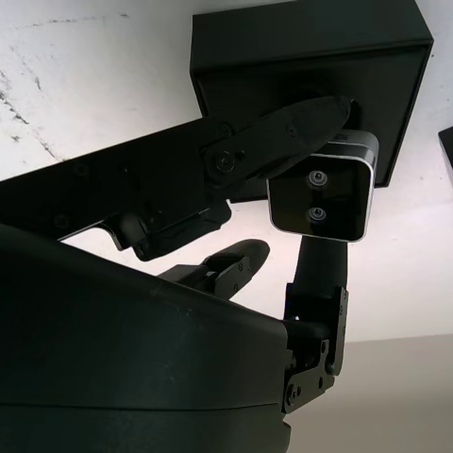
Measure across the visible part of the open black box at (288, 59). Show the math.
Real size ≈ 9.1 cm
Edge pixels: (192, 29), (416, 99)
Size in pixels = √((416 − 192)² + (99 − 29)²) = 235 px
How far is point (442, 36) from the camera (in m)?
0.161
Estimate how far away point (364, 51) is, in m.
0.126
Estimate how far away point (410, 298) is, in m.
0.478
